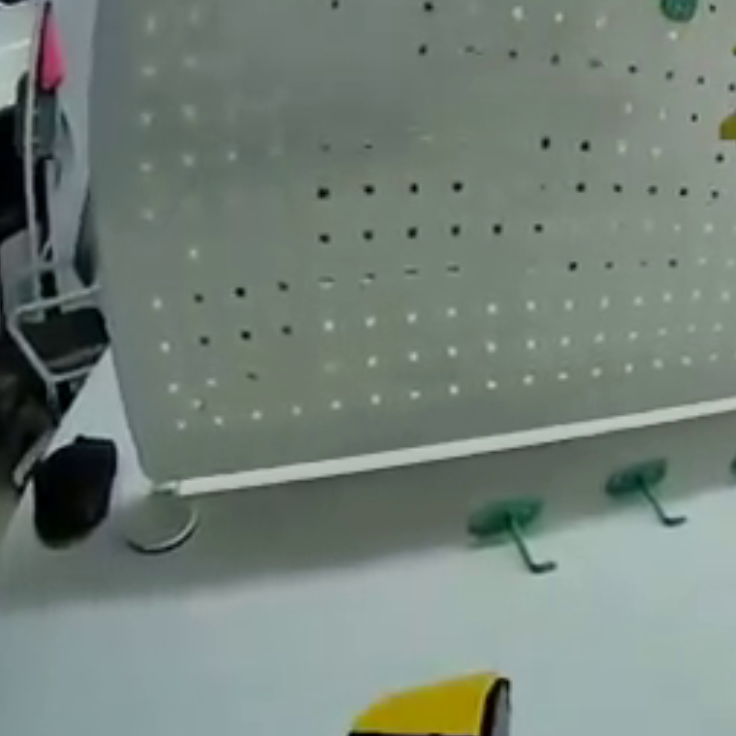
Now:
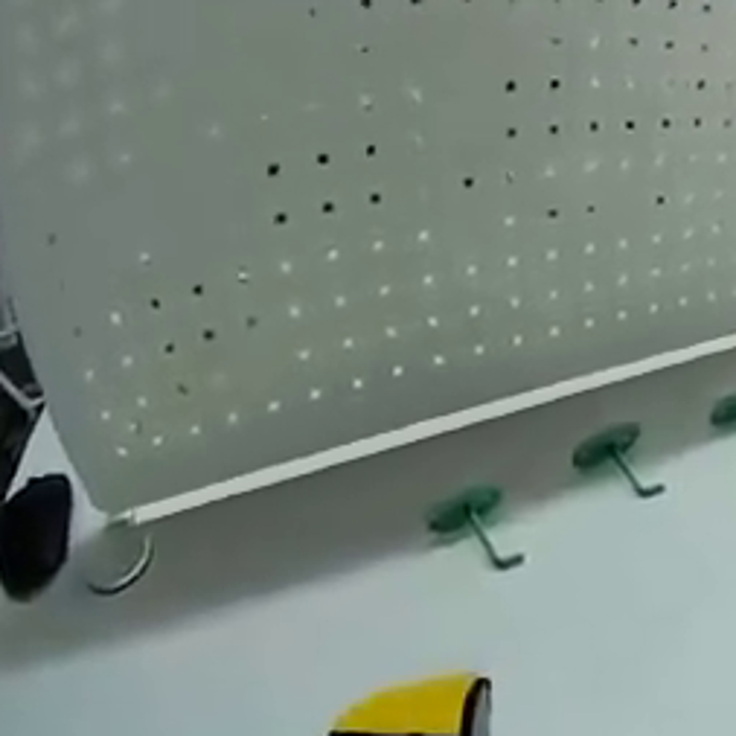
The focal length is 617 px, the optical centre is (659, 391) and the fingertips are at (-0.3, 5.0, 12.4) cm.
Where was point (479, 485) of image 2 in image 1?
[520, 499]
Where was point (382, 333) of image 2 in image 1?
[440, 352]
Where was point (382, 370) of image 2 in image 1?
[438, 387]
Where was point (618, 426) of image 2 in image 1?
[648, 461]
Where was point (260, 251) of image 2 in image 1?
[326, 263]
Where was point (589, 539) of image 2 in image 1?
[615, 559]
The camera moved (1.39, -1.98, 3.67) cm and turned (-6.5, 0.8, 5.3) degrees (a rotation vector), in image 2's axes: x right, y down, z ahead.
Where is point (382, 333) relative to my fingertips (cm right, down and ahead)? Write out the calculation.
In image 1: (440, 352)
Lens distortion: too large to triangulate
Depth ~ 32.1 cm
Right of the camera ~ -15.6 cm
Down from the camera ~ -3.3 cm
From the fingertips = (right, down, depth) - fingertips = (-15.6, -3.3, 32.1) - (-0.3, 5.0, 12.4) = (-15.3, -8.3, 19.7) cm
Between the fingers? no
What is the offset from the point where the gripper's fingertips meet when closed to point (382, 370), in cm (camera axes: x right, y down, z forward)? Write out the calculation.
In image 1: (438, 387)
Lens distortion: too large to triangulate
Depth ~ 33.1 cm
Right of the camera ~ -16.0 cm
Down from the camera ~ -1.2 cm
From the fingertips = (right, down, depth) - fingertips = (-16.0, -1.2, 33.1) - (-0.3, 5.0, 12.4) = (-15.7, -6.2, 20.7) cm
Between the fingers? no
